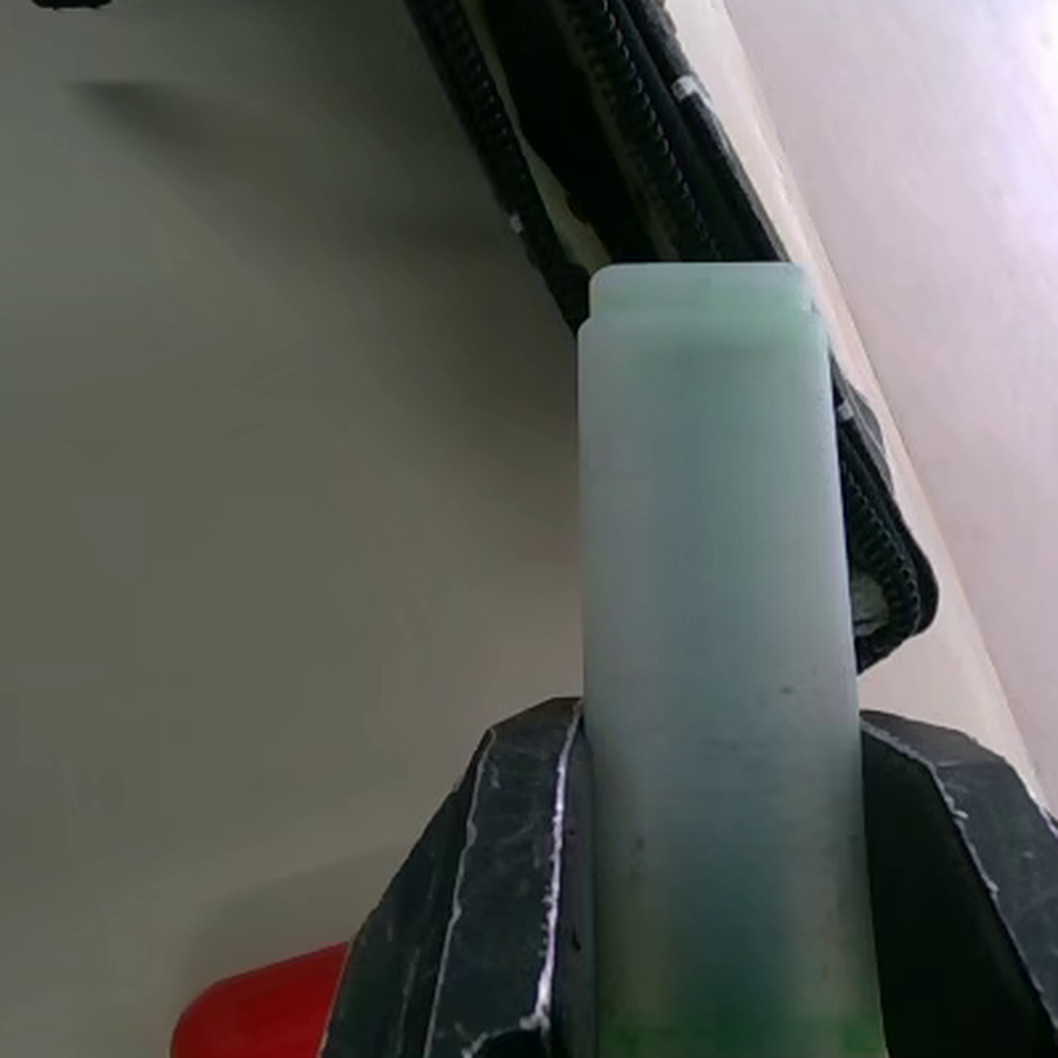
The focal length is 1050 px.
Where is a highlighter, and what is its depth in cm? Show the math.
Location: (714, 706)
Opposite edges: (591, 766), (859, 758)
Span in the image = sqrt((859 - 591)**2 + (766 - 758)**2) = 268 px
Actual span ~ 2.1 cm
Distance from the camera = focal length * actual span / span in the image = 1050 * 2.1 / 268 = 8.2 cm
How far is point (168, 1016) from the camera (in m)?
0.128
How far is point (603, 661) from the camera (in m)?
0.086
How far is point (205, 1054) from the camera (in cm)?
12.5
